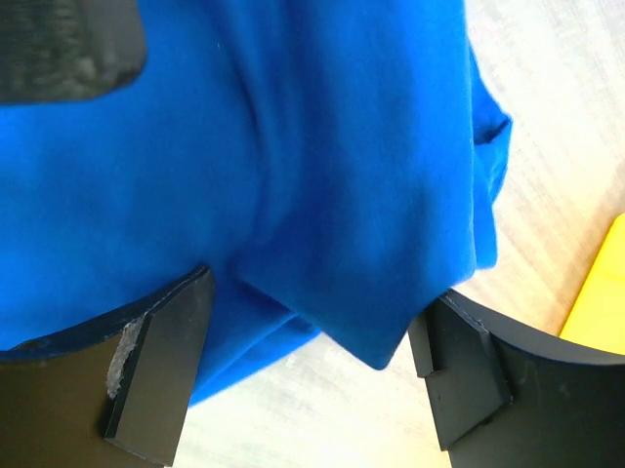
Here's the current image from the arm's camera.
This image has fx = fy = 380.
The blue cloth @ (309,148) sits 5 centimeters from the gripper's fingertips.
